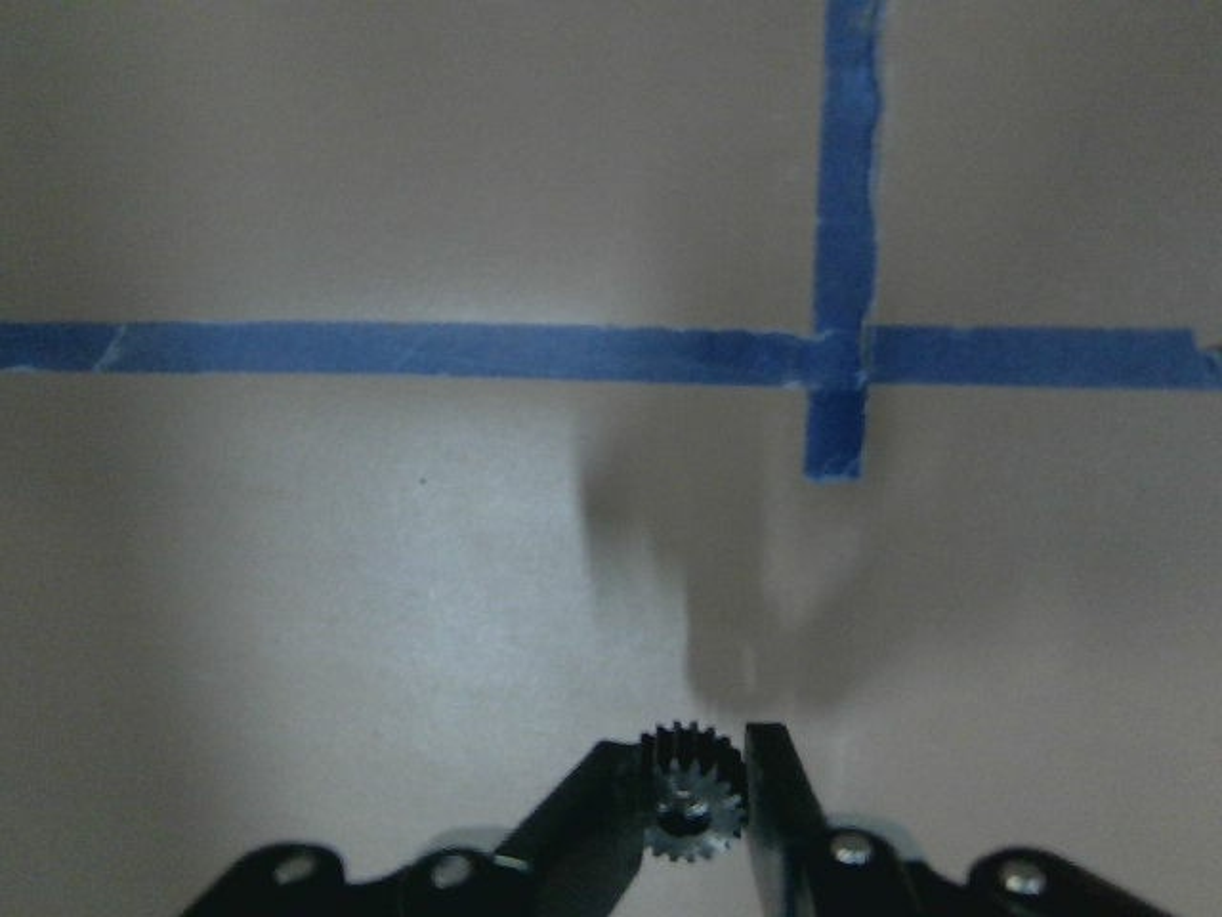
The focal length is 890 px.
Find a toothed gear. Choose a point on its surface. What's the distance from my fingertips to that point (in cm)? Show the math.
Where the fingertips would meet: pixel (680, 778), depth ≈ 16.0 cm
Toothed gear: pixel (694, 765), depth ≈ 14.1 cm
Ahead = object depth - fingertip depth = 14.1 - 16.0 = -1.9 cm
Right of the fingertips ≈ 0.1 cm
Down from the fingertips ≈ -0.9 cm
Total distance = sqrt(ahead^2 + right^2 + down^2) = sqrt((-1.9)^2 + 0.1^2 + (-0.9)^2) = 2.1 cm
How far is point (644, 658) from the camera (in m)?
0.175
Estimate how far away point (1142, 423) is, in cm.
14.7
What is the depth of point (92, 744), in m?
0.205
